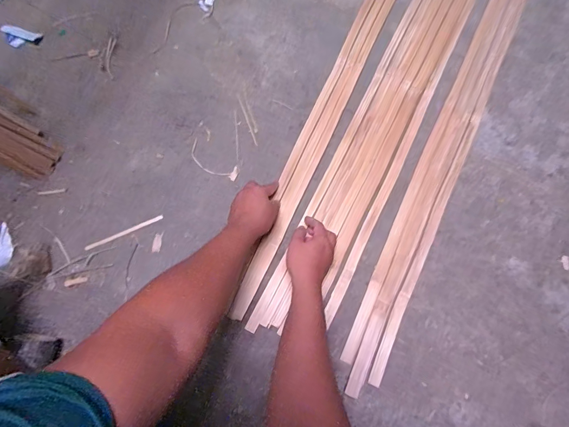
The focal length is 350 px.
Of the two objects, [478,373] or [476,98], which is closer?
[478,373]

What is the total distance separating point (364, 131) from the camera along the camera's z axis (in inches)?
29.21

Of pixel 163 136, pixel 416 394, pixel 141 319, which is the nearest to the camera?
pixel 141 319

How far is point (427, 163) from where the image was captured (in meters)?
0.73

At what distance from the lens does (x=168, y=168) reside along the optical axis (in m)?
0.71

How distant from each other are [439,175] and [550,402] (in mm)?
452

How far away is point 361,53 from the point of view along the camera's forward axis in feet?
2.61

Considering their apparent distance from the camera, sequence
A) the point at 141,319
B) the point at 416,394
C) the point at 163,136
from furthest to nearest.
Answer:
1. the point at 163,136
2. the point at 416,394
3. the point at 141,319

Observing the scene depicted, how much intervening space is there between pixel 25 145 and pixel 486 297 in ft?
3.09

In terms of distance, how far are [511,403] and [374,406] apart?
24.5cm

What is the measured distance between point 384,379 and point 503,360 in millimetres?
225

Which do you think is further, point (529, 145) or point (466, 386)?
point (529, 145)

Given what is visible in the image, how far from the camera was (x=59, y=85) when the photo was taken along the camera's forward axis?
0.76 metres

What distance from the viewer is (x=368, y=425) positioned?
602 millimetres

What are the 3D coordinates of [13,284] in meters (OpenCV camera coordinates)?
(-0.495, 0.130, 0.640)

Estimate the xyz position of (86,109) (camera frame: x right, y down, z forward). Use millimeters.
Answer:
(-422, -222, 748)

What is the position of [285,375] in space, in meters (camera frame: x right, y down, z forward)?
(0.001, 0.211, 0.455)

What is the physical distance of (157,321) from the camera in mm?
330

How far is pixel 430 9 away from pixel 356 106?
327 mm

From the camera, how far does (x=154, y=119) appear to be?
736 millimetres

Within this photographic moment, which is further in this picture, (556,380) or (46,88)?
(46,88)

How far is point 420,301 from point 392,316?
0.06 m

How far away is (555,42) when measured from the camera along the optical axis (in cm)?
82.5
